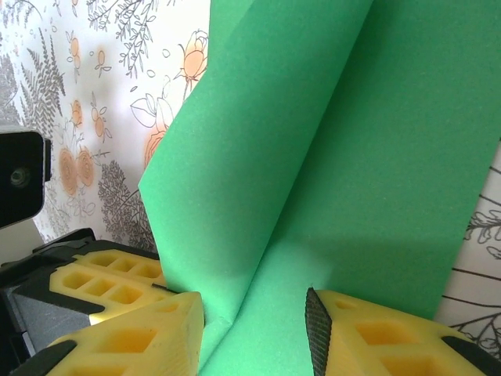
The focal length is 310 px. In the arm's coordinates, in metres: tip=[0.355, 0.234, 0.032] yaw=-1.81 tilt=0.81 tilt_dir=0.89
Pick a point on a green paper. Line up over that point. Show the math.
Green paper: at (369, 227)
Going straight down, the gripper lands at: (293, 283)
Offset right in the picture ≈ 0.026 m
Offset up in the picture ≈ 0.025 m
Picture right, in the arm's axes = (cos(yaw), sin(yaw)) = (cos(-1.81), sin(-1.81)) = (-0.237, -0.972)
Picture up, in the arm's axes = (-sin(yaw), cos(yaw)) = (0.972, -0.237)
Move = offset right × picture right + offset up × picture up = 0.026 × (-0.237, -0.972) + 0.025 × (0.972, -0.237) = (0.018, -0.031) m
Goal = tip + move = (0.355, 0.234) + (0.018, -0.031) = (0.373, 0.203) m
Distance to move = √(0.018² + (-0.031)²) = 0.036 m
Already lined up (within 0.02 m)? 0.036 ≥ 0.02, so no
